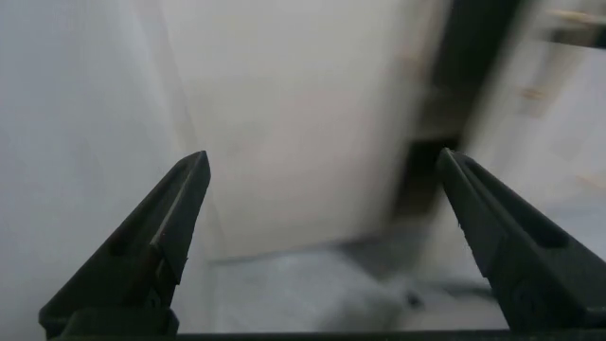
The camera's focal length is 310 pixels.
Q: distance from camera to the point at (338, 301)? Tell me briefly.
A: 77.7 centimetres.
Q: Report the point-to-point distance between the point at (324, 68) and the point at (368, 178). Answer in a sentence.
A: That's roughly 28.9 centimetres.
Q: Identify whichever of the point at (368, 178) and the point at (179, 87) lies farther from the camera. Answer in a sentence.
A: The point at (368, 178) sits farther back.
